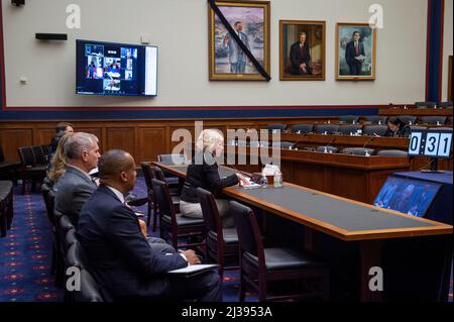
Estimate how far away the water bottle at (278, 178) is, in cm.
507.8
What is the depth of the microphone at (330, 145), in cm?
976.6
